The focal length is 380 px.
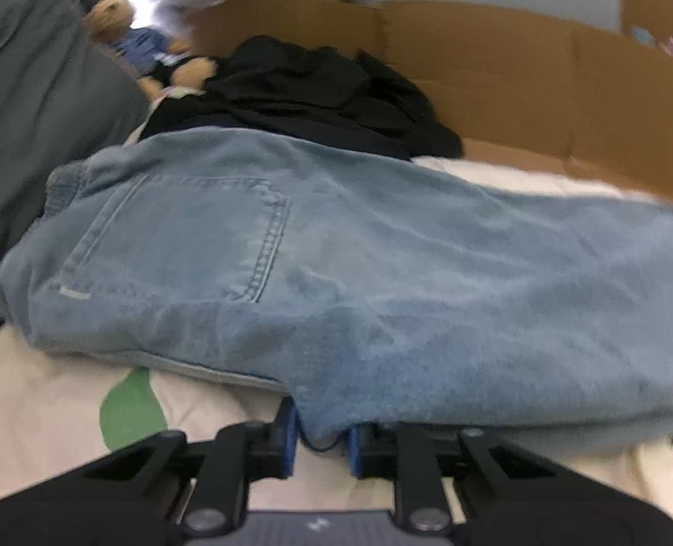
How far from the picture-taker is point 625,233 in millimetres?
277

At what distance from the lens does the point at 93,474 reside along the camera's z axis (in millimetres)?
63

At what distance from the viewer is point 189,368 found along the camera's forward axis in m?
0.203

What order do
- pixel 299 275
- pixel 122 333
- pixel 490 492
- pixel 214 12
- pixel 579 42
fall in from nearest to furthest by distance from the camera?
pixel 490 492, pixel 122 333, pixel 299 275, pixel 579 42, pixel 214 12

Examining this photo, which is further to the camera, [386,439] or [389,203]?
[389,203]

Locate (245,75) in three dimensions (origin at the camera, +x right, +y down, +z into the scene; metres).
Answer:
(-0.129, -0.295, 0.497)

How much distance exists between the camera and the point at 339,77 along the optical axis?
0.504 metres

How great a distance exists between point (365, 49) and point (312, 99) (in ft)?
0.588

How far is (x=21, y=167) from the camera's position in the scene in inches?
11.94

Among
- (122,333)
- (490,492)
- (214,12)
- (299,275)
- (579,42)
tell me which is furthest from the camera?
(214,12)

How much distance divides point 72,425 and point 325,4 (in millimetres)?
658

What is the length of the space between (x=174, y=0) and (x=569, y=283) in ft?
2.251

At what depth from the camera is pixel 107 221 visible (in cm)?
27.1

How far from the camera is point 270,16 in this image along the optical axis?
1.786 feet

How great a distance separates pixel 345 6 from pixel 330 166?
0.390 meters

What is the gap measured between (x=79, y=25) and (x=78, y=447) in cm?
50.3

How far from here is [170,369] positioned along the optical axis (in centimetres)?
21.1

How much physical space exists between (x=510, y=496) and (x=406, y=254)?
0.219m

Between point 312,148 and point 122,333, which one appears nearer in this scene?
point 122,333

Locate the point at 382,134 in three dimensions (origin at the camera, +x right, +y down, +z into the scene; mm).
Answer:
(62, -187, 487)

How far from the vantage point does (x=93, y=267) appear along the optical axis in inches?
9.45

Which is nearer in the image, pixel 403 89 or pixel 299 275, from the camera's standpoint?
pixel 299 275

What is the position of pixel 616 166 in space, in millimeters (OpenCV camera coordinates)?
(457, -185, 482)
